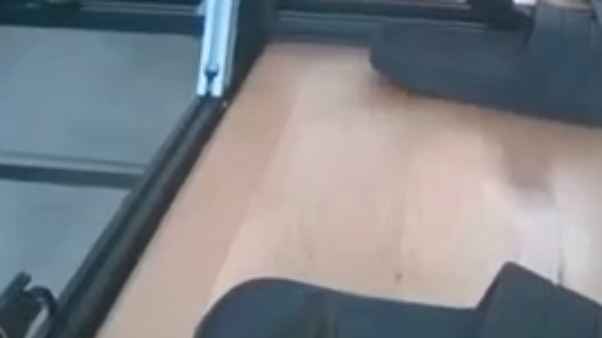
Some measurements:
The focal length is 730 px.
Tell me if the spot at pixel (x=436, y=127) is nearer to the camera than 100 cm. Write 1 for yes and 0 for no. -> 1
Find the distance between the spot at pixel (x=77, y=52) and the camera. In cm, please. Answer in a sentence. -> Its depth is about 251.9 cm.
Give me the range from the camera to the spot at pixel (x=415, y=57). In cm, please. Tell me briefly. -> Approximately 57.6 cm.
